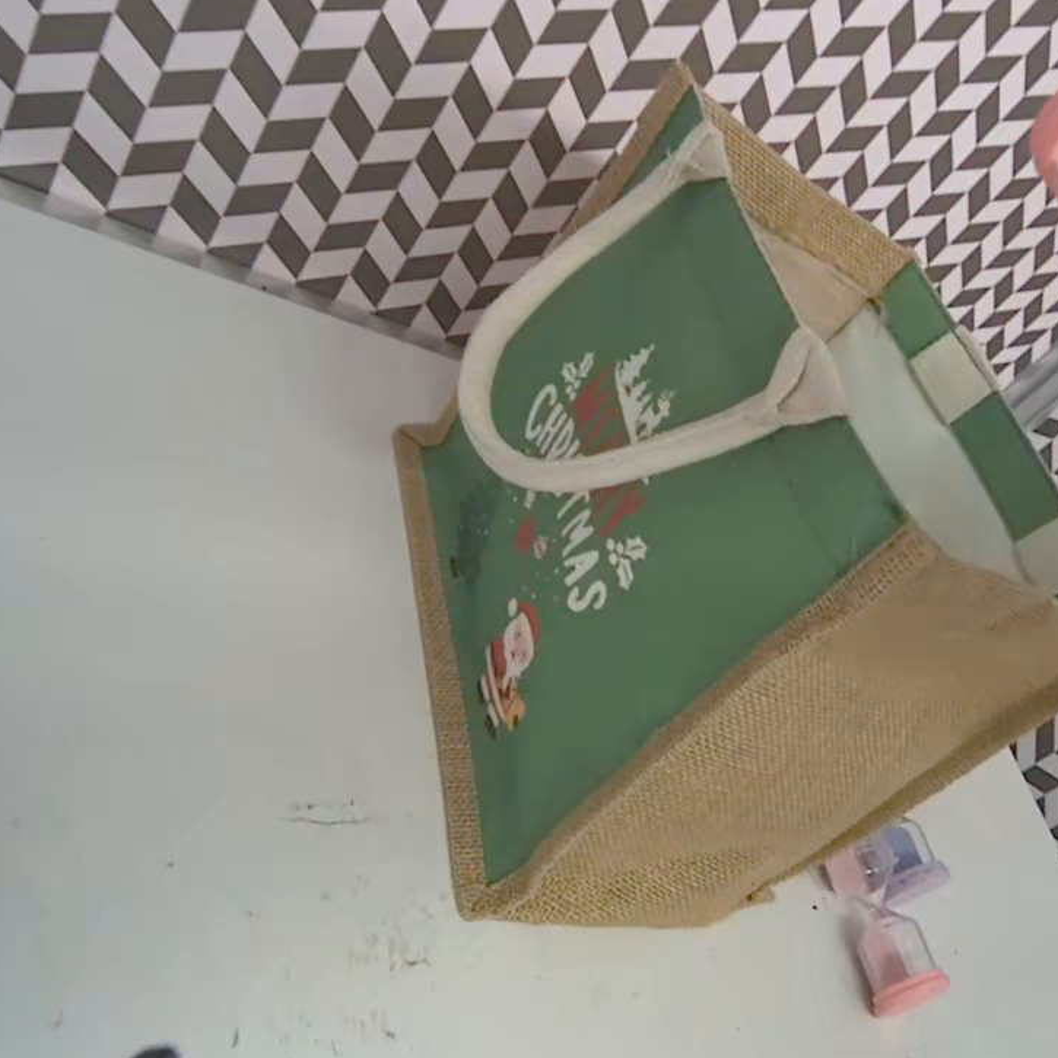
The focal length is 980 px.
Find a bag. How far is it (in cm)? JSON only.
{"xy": [762, 585], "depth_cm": 30.6}
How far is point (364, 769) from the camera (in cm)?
39.9
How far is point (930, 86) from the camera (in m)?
0.603
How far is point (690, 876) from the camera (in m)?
0.411
